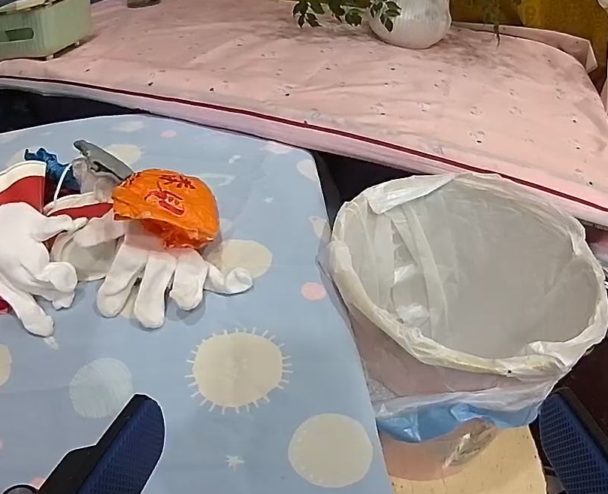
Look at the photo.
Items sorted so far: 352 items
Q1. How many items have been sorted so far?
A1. 352 items

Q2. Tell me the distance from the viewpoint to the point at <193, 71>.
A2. about 61.3 cm

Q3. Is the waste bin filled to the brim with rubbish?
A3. No, the waste bin is not filled to the brim.

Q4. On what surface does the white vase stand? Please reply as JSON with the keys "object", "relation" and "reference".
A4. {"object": "white vase", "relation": "on", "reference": "pink cloth"}

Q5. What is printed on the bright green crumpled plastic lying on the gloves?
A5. The crumpled plastic is orange rather than green, and it bears red printed markings.

